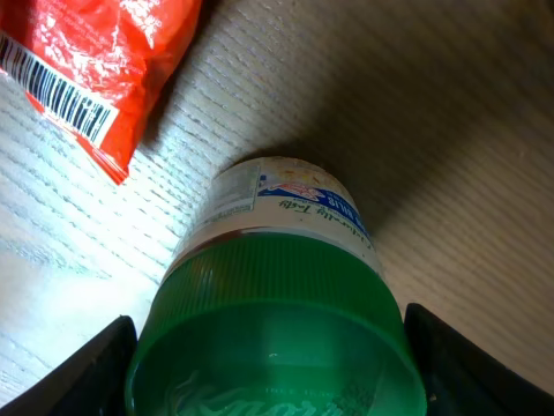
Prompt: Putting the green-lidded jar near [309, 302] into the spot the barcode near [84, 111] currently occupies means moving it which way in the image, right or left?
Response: left

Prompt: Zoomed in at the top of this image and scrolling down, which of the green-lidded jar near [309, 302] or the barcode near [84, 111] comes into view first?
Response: the barcode

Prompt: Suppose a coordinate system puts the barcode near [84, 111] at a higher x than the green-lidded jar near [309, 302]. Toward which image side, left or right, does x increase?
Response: left

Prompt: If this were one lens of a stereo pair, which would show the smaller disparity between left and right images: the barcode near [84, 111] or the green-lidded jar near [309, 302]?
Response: the barcode

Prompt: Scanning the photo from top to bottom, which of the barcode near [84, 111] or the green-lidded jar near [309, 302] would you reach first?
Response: the barcode

